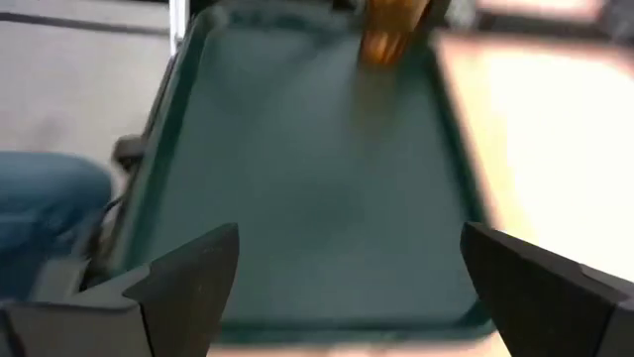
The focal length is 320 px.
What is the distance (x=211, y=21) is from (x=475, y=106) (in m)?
0.387

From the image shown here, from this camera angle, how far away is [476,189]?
34.5 centimetres

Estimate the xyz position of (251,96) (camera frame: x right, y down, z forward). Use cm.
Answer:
(-8.4, -10.5, 40.2)

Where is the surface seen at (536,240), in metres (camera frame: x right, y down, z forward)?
(0.234, 0.065, 0.338)

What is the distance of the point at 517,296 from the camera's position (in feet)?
0.261

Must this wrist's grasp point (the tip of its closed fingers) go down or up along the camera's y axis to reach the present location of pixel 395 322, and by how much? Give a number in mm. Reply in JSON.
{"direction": "down", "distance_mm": 105}

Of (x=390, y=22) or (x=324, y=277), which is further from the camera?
(x=390, y=22)

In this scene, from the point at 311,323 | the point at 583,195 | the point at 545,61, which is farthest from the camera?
the point at 545,61

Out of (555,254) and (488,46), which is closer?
(555,254)

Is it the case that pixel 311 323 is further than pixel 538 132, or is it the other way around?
pixel 538 132

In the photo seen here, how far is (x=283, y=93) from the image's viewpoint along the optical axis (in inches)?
16.15

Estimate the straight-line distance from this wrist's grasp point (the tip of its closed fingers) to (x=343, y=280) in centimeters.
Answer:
19.8

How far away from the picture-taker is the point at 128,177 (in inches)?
12.62

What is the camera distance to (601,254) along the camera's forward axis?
1.105 ft

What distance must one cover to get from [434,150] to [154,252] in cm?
32.2

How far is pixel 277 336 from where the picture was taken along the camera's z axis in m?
0.253

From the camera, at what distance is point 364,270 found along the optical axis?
300 millimetres

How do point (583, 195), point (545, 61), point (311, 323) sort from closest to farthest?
point (311, 323)
point (583, 195)
point (545, 61)

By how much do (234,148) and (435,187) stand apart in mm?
229

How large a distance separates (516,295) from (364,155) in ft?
0.975

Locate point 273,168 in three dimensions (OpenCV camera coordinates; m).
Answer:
(-0.048, -0.013, 0.350)

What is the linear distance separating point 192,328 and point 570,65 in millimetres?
649

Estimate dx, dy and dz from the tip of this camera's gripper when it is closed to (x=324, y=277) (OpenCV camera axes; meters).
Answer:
(-0.004, 0.071, 0.183)

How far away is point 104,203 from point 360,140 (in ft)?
0.895

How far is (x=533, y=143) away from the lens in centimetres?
41.1

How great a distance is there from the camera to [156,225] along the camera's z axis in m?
0.300

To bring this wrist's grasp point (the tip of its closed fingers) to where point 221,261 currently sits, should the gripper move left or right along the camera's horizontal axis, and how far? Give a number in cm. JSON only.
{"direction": "left", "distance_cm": 3.8}
